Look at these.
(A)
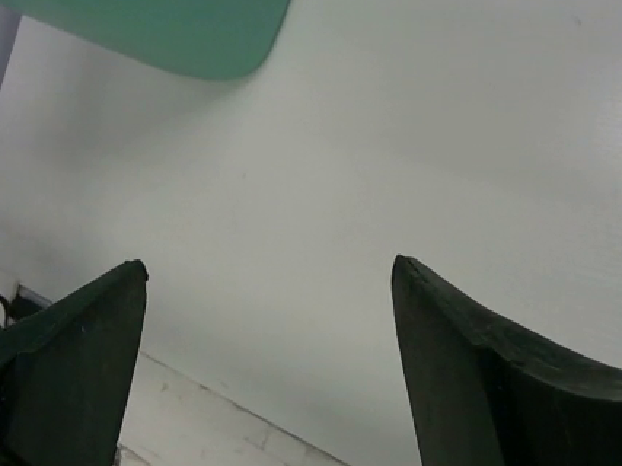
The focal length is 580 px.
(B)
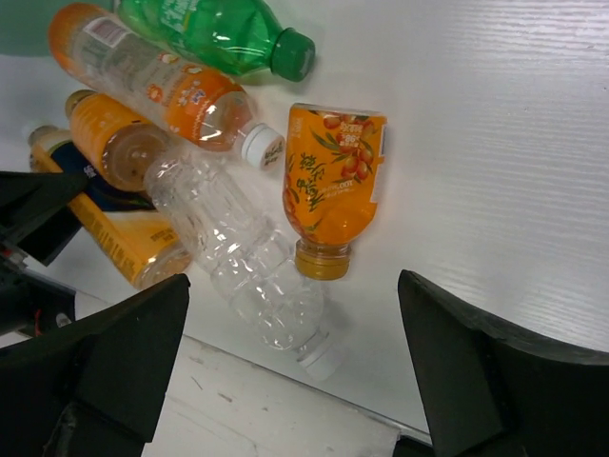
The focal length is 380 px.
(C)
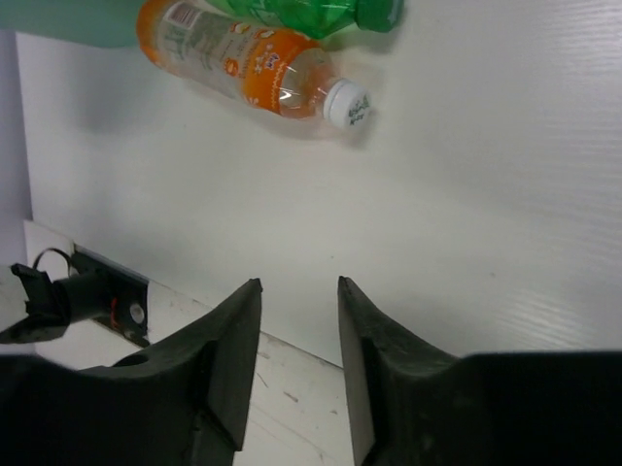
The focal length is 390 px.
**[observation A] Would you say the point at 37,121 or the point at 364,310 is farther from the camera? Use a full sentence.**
In terms of distance to the camera, between the point at 37,121 and the point at 364,310 the larger belongs to the point at 37,121.

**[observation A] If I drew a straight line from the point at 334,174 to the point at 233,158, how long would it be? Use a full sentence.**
The point at 334,174 and the point at 233,158 are 105 millimetres apart.

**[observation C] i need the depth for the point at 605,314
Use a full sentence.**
Along the camera's viewing axis, the point at 605,314 is 210 millimetres out.

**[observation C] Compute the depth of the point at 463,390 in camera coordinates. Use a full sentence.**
In camera coordinates, the point at 463,390 has a depth of 35 millimetres.

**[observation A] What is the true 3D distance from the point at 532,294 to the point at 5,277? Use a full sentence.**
As the crow flies, the point at 532,294 to the point at 5,277 is 580 millimetres.

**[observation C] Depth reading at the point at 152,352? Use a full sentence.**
The distance from the camera to the point at 152,352 is 79 millimetres.

